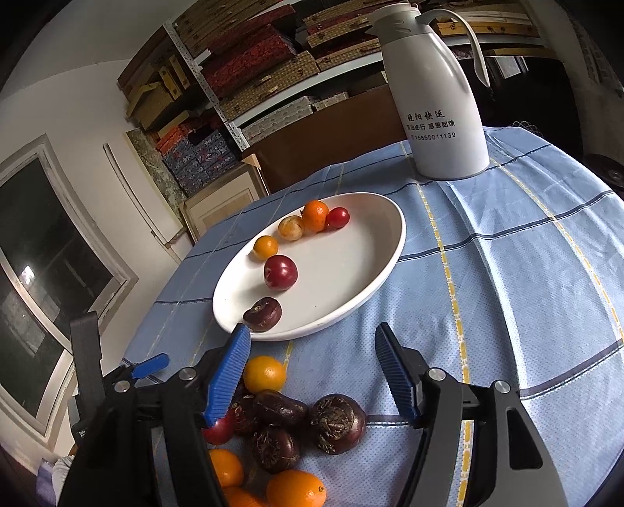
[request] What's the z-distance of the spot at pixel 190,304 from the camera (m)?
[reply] About 0.402 m.
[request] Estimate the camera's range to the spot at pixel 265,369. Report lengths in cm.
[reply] About 18.0 cm.
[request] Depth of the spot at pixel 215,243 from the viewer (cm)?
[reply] About 58.3 cm.
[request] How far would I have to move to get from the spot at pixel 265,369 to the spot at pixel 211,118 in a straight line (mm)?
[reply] About 1571 mm.
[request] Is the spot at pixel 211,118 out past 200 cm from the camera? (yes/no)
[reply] No.
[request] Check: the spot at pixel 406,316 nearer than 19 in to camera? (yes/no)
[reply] Yes.
